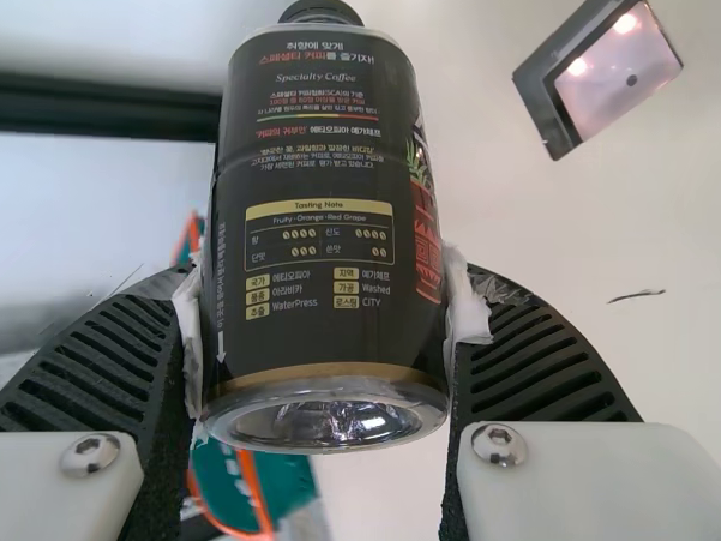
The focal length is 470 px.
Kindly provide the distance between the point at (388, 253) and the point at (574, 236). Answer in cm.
14.5 centimeters.
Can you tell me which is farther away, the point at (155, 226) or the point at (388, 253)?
The point at (155, 226).
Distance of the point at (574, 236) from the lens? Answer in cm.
21.1 centimeters.
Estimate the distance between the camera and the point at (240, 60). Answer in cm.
12.0 centimeters.
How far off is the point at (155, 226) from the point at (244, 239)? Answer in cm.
75.1 centimeters.
